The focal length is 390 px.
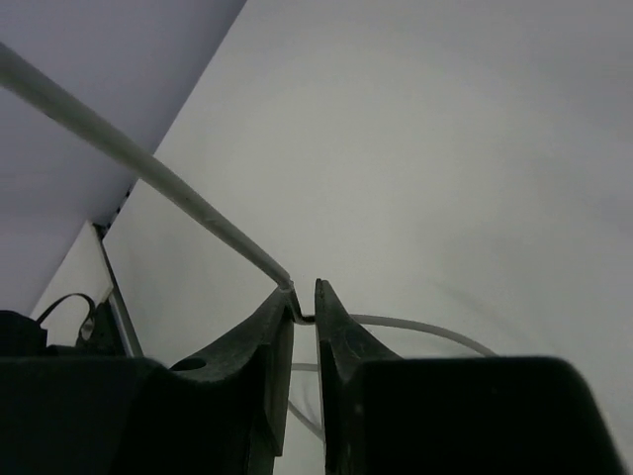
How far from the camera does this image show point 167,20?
536 mm

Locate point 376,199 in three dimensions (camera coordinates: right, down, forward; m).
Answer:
(0.041, -0.029, 0.278)

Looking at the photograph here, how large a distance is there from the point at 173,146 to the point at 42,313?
0.355m

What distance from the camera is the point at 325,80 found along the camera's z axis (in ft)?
1.167

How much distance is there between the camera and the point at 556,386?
0.032 m

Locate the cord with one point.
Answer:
(149, 169)

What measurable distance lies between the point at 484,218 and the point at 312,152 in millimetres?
163

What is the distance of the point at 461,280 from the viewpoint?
223 mm

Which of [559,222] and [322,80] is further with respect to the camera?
[322,80]

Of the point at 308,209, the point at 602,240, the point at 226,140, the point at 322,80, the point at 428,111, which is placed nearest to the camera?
the point at 602,240

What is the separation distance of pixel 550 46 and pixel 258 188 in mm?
249

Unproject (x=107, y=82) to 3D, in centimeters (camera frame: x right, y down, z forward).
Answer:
(-29.3, -21.9, 53.6)

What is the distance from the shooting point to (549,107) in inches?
8.68

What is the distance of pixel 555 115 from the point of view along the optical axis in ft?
0.712

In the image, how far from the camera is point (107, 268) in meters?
0.523

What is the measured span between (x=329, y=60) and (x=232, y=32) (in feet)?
0.733

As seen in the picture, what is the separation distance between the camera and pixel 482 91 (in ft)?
0.823

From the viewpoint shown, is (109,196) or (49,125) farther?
(109,196)
